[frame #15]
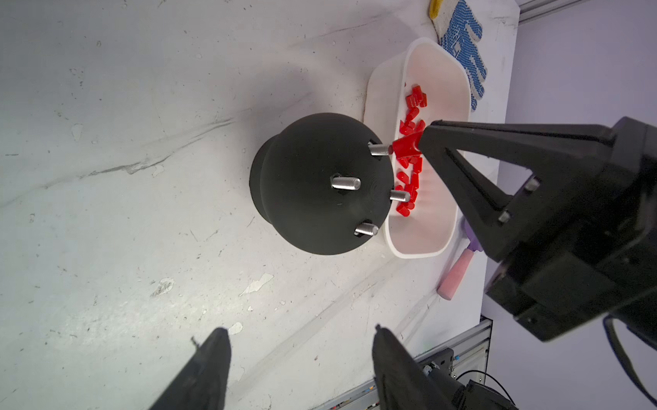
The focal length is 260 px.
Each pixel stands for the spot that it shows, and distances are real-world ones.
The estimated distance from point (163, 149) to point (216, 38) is 10.3 cm.
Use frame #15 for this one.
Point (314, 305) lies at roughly 32.7 cm from the camera.
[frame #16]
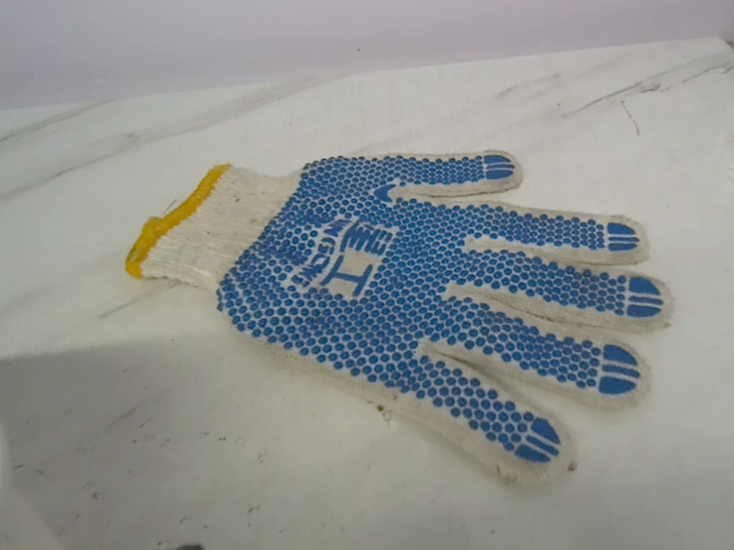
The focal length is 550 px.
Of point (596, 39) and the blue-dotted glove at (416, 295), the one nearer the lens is the blue-dotted glove at (416, 295).
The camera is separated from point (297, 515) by 17.2 cm.
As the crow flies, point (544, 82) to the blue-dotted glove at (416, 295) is 20.2 cm.
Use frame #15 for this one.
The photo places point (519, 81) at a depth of 67.8 cm.
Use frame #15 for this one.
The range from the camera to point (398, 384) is 7.6 cm.
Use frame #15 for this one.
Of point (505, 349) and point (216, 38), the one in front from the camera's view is point (216, 38).
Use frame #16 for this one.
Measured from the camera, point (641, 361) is 18.4 cm away.
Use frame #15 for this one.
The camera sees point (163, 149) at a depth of 20.2 cm.
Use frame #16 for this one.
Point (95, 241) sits 28.5 cm from the camera.
